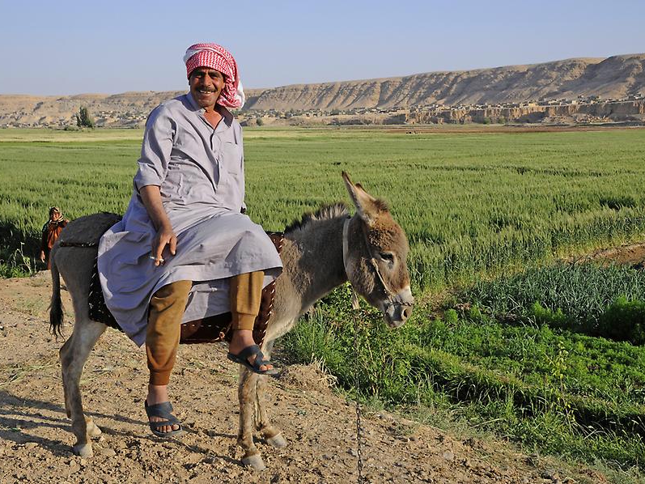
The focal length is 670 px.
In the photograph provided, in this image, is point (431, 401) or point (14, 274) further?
point (14, 274)

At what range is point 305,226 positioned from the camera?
4327mm

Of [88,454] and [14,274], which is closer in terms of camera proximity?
[88,454]

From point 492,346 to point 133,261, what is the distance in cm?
501

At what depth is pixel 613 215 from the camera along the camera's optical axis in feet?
50.7

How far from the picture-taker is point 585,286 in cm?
949

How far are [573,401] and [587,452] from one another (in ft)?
3.53

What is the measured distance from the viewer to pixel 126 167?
3058cm

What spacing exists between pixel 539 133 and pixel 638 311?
63547 mm

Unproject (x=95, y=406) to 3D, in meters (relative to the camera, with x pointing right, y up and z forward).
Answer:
(-1.67, -1.21, 4.90)

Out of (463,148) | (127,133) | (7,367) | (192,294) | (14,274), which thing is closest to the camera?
(192,294)

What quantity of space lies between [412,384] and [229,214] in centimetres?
314

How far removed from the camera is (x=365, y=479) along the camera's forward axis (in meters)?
3.99

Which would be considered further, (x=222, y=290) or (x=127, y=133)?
(x=127, y=133)

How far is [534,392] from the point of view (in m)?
6.16

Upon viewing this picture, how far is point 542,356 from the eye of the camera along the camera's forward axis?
281 inches

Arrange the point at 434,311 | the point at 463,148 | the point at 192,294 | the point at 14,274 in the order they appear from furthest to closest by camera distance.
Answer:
the point at 463,148, the point at 14,274, the point at 434,311, the point at 192,294

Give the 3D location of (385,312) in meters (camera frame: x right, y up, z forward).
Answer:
(0.37, -0.41, 3.93)

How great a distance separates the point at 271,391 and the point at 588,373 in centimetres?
337

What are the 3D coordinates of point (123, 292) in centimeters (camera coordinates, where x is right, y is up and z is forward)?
(-113, -29, 378)

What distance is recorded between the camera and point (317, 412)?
5.11 m

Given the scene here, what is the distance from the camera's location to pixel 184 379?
18.6ft

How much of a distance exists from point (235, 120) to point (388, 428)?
2.45m
